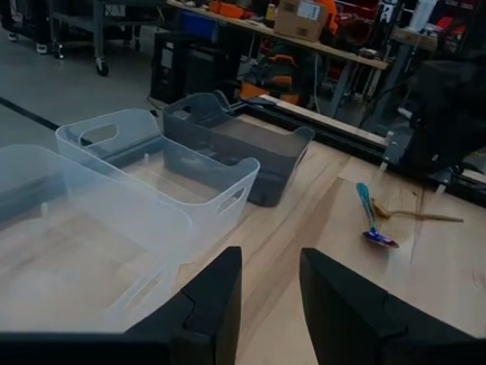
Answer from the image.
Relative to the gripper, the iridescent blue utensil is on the right.
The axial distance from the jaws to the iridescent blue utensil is 32.5 centimetres.
